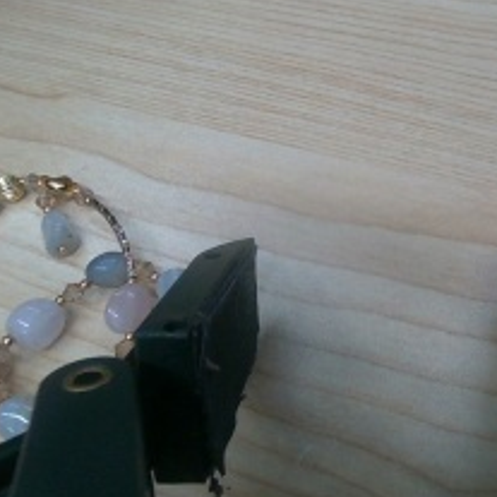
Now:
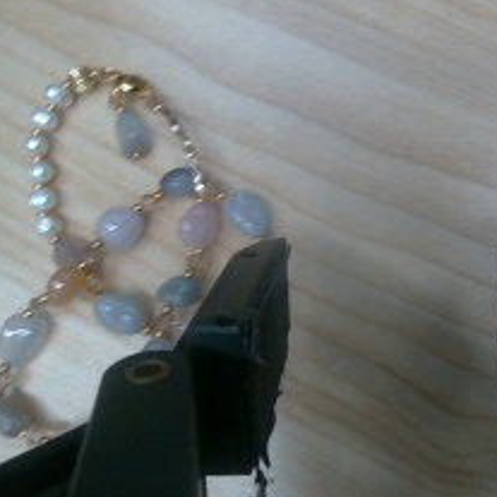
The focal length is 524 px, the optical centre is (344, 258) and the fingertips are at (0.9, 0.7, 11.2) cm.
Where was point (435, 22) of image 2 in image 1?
[360, 108]
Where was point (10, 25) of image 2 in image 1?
out of view
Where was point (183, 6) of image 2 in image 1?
[120, 121]
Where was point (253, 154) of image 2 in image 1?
[189, 237]
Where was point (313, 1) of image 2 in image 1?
[243, 104]
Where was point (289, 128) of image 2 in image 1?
[225, 209]
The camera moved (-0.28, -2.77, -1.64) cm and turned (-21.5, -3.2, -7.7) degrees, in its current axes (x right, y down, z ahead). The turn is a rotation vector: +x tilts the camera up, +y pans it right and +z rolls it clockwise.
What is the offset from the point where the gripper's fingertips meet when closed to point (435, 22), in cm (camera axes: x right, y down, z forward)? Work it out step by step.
Same point in image 1: (360, 108)
Lens distortion: small
With the camera's turn undone = (360, 108) rotated by (21.5, 3.2, 7.7) degrees = (436, -138)
Shift in y = -138 - 22 = -160 px
Pixels from centre = -138 - 258 = -396 px
Depth = (focal length * move down - pixels from centre * move ahead) / shift = (524 * (-2.77) - (-396) * (-1.64)) / (-160) = (-1451.48 - 649.44) / (-160) = -2100.92 / (-160) = 13.1 cm
Right of the camera = (x - centre x) * depth / focal length = (435 - 344) * 13.1 / 524 = 2.3 cm
Down from the camera = (y - centre y) * depth / focal length = (22 - 258) * 13.1 / 524 = -5.9 cm
Offset = (right, down, depth) - fingertips = (2.3, -5.9, 13.1) - (0.9, 0.7, 11.2) = (1.4, -6.6, 1.9) cm
Between the fingers? no
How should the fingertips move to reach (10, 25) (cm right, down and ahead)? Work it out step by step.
Same point in image 1: out of view, so can't triangulate
Depth by eye ≈ 13.4 cm
Right of the camera = (x - centre x) * depth / focal length = (10 - 344) * 13.4 / 524 = -8.5 cm
Down from the camera = (y - centre y) * depth / focal length = (25 - 258) * 13.4 / 524 = -6.0 cm
Offset = (right, down, depth) - fingertips = (-8.5, -6.0, 13.4) - (0.9, 0.7, 11.2) = (-9.4, -6.7, 2.2) cm
Between the fingers? no
